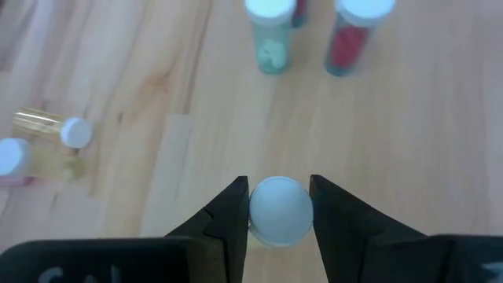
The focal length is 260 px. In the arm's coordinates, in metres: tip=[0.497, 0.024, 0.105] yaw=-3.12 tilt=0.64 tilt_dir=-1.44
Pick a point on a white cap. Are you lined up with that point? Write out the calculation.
White cap: pixel (280, 200)
Spot straight below the gripper: (277, 188)
Gap right in the image: about 0.001 m
Gap up in the image: about -0.006 m
Image right, in the arm's axes = (cos(yaw), sin(yaw)) = (cos(-3.12), sin(-3.12)) = (-1.000, -0.022)
Image up, in the arm's axes = (-sin(yaw), cos(yaw)) = (0.022, -1.000)
Move = gap right * image right + gap up * image up = 0.001 * (-1.000, -0.022) + (-0.006) * (0.022, -1.000) = (-0.001, 0.006) m
Goal = tip + move = (0.497, 0.024) + (-0.001, 0.006) = (0.496, 0.030) m
Distance to move = sqrt((-0.001)^2 + 0.006^2) = 0.006 m
Lined up (within 0.02 m)? 0.006 < 0.02, so yes
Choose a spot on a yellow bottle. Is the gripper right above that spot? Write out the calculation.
Yellow bottle: pixel (42, 124)
Spot straight below the gripper: (277, 188)
Gap right in the image: about -0.224 m
Gap up in the image: about 0.076 m
Image right, in the arm's axes = (cos(yaw), sin(yaw)) = (cos(-3.12), sin(-3.12)) = (-1.000, -0.022)
Image up, in the arm's axes = (-sin(yaw), cos(yaw)) = (0.022, -1.000)
Move = gap right * image right + gap up * image up = -0.224 * (-1.000, -0.022) + 0.076 * (0.022, -1.000) = (0.226, -0.071) m
Goal = tip + move = (0.497, 0.024) + (0.226, -0.071) = (0.723, -0.047) m
Distance to move = sqrt(0.226^2 + (-0.071)^2) = 0.237 m
Lined up (within 0.02 m)? 0.237 >= 0.02, so no
